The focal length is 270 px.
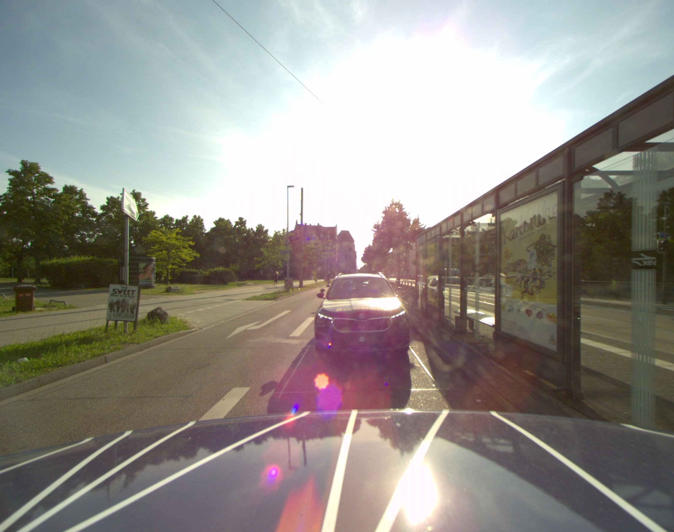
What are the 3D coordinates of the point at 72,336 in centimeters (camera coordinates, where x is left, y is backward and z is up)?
(665, -727, -181)

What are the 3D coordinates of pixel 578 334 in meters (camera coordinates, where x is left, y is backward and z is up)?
(-2.30, -2.38, -0.66)

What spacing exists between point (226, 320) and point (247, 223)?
52.3 m

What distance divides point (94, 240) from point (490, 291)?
55687 millimetres

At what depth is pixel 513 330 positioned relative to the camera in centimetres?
332

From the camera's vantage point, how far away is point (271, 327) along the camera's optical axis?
8.68 meters

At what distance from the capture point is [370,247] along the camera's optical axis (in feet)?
113

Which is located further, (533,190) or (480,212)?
(480,212)

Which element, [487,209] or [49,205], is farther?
[49,205]

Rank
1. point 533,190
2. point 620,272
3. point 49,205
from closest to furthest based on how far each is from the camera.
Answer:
point 533,190 → point 620,272 → point 49,205

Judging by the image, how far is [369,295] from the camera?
21.6ft

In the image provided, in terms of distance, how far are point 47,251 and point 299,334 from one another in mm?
40803

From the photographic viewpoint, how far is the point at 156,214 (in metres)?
50.3

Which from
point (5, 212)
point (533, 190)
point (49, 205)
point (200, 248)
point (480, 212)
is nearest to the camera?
point (533, 190)

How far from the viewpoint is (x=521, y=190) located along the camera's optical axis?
327 centimetres

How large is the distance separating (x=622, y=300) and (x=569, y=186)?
16647 mm

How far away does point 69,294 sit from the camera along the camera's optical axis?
20.1 meters

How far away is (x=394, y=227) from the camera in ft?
54.2

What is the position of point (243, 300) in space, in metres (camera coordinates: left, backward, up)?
(5.45, -16.46, -2.09)

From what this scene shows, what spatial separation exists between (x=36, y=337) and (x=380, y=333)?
8.56 metres

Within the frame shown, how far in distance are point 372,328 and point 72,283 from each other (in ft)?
98.1

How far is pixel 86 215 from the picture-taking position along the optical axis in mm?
40938

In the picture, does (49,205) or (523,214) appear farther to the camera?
(49,205)
